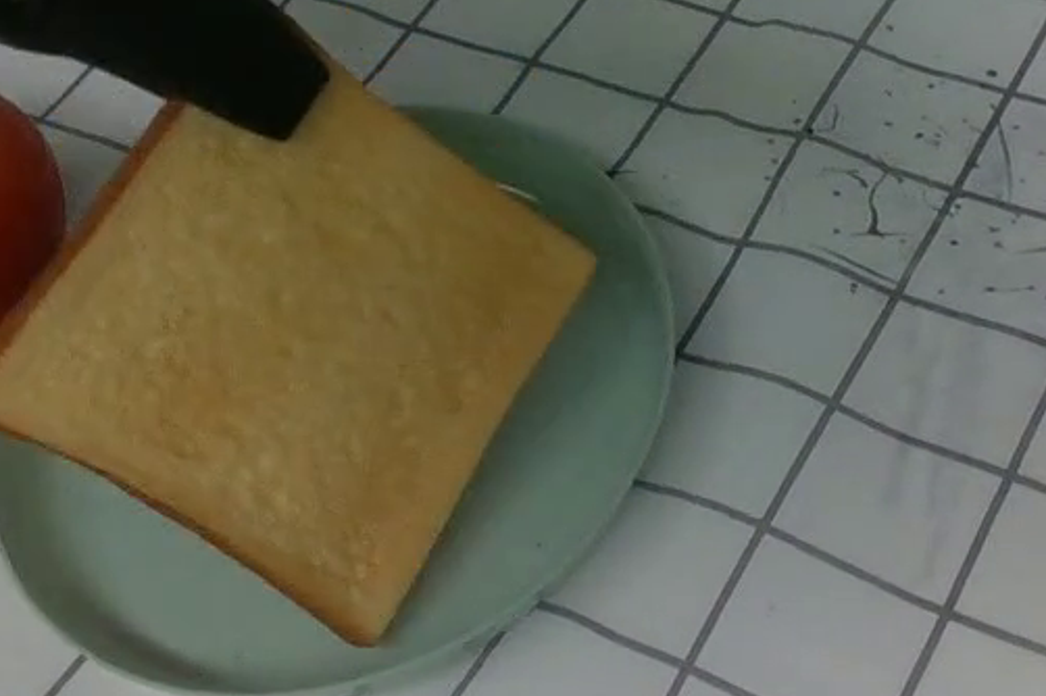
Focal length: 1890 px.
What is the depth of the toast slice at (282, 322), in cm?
46.0
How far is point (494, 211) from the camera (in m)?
0.49
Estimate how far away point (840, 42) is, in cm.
57.6
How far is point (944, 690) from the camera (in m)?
0.43
